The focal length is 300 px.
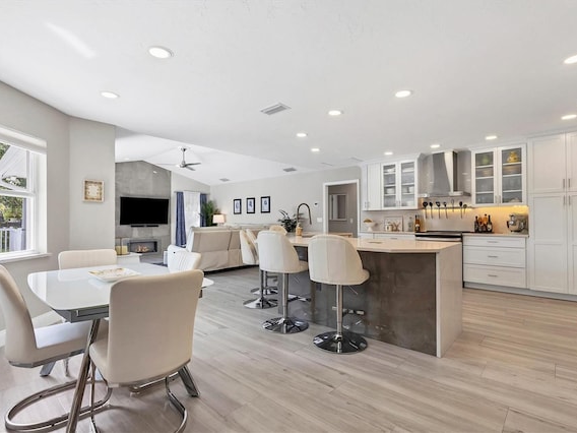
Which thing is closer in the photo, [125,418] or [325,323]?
[125,418]

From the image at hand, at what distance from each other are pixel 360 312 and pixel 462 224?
12.3 ft

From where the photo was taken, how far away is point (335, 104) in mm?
3274

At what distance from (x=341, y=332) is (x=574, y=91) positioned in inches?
130

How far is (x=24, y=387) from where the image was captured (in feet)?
6.90

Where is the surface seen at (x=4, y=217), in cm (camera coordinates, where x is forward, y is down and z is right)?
(310, 0, -289)

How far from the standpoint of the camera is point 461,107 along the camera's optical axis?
334cm

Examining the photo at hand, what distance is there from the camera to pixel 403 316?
2.72m

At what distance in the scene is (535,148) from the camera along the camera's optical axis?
448cm

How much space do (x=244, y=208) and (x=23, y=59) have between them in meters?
8.00

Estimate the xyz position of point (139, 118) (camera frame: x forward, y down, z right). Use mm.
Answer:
(3764, -1221, -1851)

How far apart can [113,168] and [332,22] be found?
3542 mm

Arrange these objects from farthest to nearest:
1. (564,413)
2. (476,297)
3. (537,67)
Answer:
(476,297) > (537,67) > (564,413)

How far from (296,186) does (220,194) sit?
12.3 ft

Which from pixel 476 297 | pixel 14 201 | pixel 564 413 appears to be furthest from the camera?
pixel 476 297

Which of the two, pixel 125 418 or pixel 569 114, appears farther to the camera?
pixel 569 114

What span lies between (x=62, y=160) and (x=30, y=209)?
2.22ft

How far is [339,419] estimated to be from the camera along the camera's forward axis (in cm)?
176

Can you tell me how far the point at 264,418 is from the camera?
5.85 feet

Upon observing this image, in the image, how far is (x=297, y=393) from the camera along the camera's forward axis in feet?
6.64

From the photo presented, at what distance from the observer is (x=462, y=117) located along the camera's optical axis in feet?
12.1

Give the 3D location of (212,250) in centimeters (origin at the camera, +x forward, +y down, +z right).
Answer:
(624, 70, -156)

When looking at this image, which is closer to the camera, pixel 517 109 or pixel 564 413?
pixel 564 413
